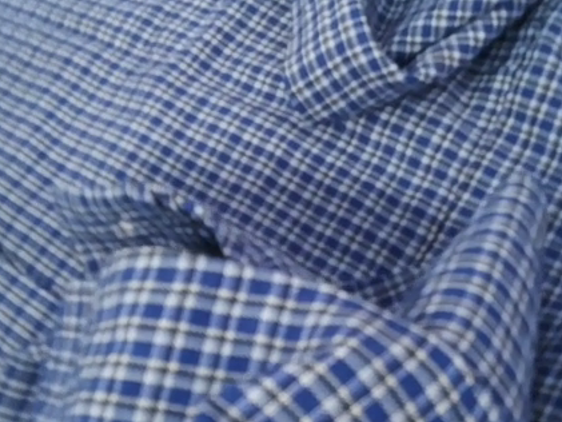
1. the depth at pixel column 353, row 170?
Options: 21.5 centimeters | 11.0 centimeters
21.5 centimeters
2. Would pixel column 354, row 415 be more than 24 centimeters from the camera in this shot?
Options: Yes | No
No
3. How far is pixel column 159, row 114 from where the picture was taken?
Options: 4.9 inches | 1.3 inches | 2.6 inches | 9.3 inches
9.3 inches
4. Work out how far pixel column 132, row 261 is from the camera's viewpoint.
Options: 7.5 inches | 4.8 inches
4.8 inches
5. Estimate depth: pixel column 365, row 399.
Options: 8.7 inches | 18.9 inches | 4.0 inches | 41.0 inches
4.0 inches
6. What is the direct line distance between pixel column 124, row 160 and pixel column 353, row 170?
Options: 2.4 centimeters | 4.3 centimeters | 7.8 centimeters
7.8 centimeters
